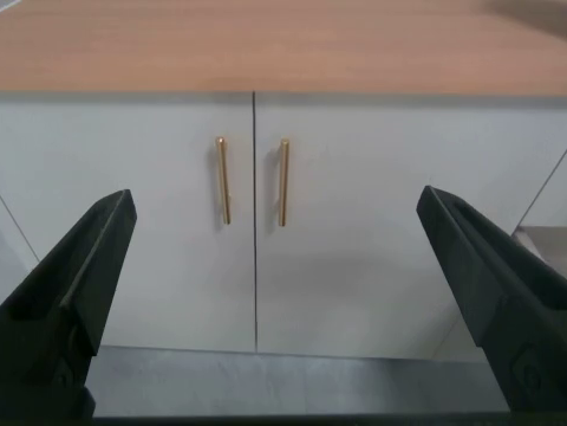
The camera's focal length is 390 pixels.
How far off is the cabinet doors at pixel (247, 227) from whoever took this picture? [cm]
63.7 centimeters
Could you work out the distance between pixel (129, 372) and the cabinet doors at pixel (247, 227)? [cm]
64.5 centimeters
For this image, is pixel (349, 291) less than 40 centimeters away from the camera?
no
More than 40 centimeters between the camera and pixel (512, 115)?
yes
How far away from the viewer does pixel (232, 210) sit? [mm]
607 millimeters
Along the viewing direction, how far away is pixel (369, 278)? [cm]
73.5 centimeters
